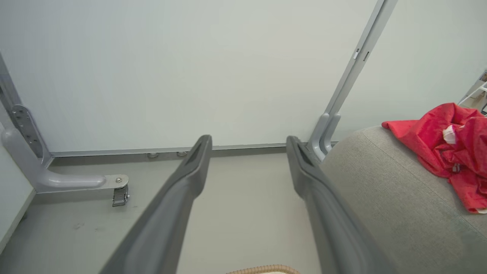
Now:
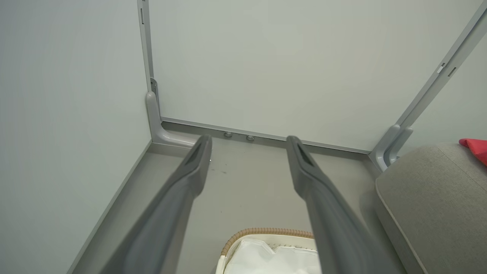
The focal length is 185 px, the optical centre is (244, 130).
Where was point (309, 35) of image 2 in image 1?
[218, 30]
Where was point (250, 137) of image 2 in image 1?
[181, 152]
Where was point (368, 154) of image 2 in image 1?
[305, 145]
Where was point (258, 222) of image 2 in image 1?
[199, 258]
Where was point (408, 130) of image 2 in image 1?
[336, 116]
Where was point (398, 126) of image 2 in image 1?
[327, 114]
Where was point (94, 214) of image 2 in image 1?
out of view
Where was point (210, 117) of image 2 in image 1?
[120, 140]
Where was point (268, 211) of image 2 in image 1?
[209, 239]
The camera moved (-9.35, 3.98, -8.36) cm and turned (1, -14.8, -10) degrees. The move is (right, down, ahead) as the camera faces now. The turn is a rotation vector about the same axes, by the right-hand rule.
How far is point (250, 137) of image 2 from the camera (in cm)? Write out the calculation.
Same point in image 1: (181, 152)
Lens distortion: small
Without the rotation = (181, 152) rotated by (-1, 14.8, 10) degrees = (228, 147)
Disparity in x = 228 − 250 = -22 px
Pixels from centre = 228 − 244 = -16 px
Depth = (focal length × move right − pixels from centre × move ahead) ÷ disparity = (185 × (-9.35) − (-16) × (-8.36)) ÷ (-22) = (-1729.75 − 133.76) ÷ (-22) = -1863.51 ÷ (-22) = 84.7 cm
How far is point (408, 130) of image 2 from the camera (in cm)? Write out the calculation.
Same point in image 1: (336, 116)
Lens distortion: small
Without the rotation = (336, 116) rotated by (-1, 14.8, 10) degrees = (407, 141)
Disparity in y = 141 − 130 = 11 px
Pixels from centre = 141 − 130 = 11 px
Depth = (focal length × move down − pixels from centre × move ahead) ÷ disparity = (185 × 3.98 − 11 × (-8.36)) ÷ 11 = (736.3 − (-91.96)) ÷ 11 = 828.26 ÷ 11 = 75.3 cm
